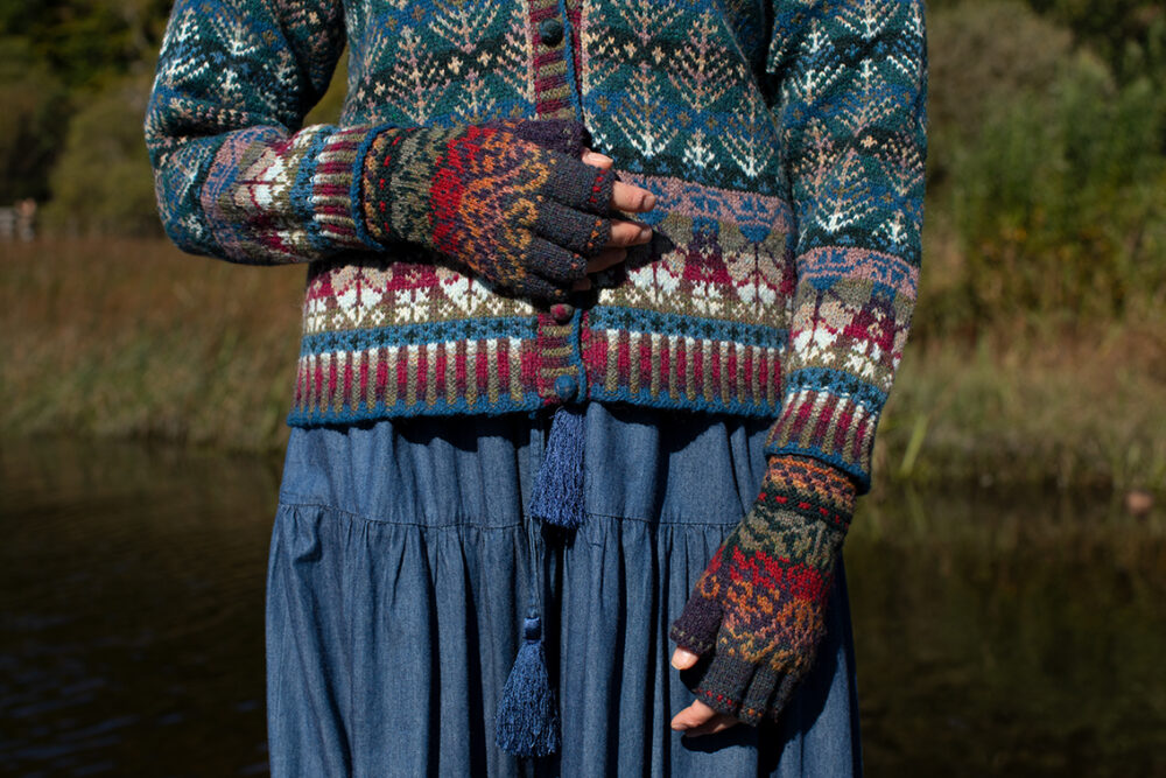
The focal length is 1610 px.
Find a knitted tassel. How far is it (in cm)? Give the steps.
Pixel: (528, 701)
Edges: (526, 755), (533, 616)
Span in pixels = sqrt((533 - 526)^2 + (755 - 616)^2) = 139 px
Physical span: about 10.4 cm
Distance = focal length * physical span / span in pixels = 1610 * 10.4 / 139 = 120.5 cm
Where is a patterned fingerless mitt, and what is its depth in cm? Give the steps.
Pixel: (768, 589)
Edges: (722, 710), (817, 461)
Span in pixels = sqrt((817 - 722)^2 + (710 - 461)^2) = 267 px
Physical span: about 19.4 cm
Distance = focal length * physical span / span in pixels = 1610 * 19.4 / 267 = 117.0 cm
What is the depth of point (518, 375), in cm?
120.7
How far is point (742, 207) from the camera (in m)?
1.260
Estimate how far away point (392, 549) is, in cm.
122.1
